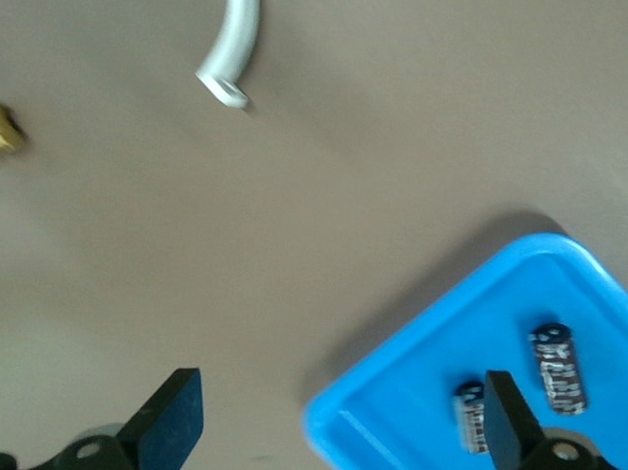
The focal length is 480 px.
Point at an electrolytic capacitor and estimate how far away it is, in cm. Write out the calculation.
Position in the image: (551, 339)
Edge pixels: (548, 325), (570, 415)
Span in pixels = sqrt((570 - 548)^2 + (415 - 325)^2) = 93 px
Real span: about 6.5 cm
Depth = focal length * real span / span in pixels = 480 * 6.5 / 93 = 33.5 cm
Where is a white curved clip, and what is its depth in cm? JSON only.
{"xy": [224, 63], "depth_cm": 32.5}
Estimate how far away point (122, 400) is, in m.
0.446
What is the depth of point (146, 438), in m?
0.116
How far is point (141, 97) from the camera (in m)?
0.365
